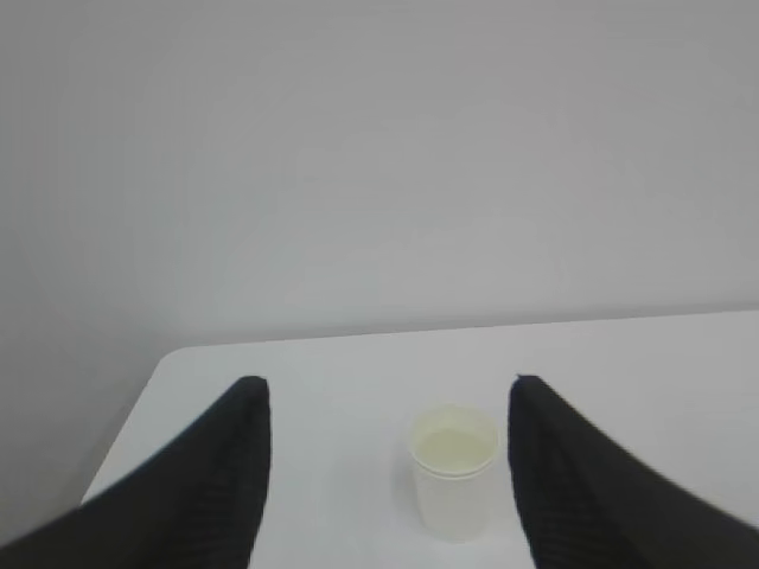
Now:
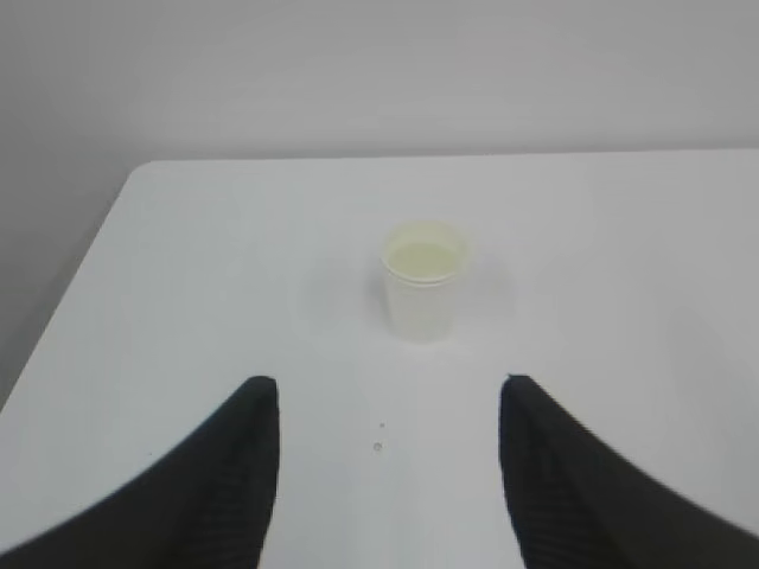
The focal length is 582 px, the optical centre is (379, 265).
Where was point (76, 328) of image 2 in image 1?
hidden
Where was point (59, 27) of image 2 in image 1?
[108, 232]
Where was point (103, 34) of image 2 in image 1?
[147, 236]
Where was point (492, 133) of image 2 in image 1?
[514, 307]
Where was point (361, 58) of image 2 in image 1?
[382, 245]
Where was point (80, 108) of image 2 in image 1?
[120, 301]
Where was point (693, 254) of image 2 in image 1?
[738, 431]
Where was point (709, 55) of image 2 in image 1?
[718, 228]
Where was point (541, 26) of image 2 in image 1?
[550, 211]
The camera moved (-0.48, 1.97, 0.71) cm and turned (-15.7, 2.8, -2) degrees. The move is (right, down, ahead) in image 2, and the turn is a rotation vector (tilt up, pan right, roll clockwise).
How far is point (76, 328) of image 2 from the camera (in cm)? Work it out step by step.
In image 1: hidden, so can't triangulate
Depth ≈ 50.8 cm
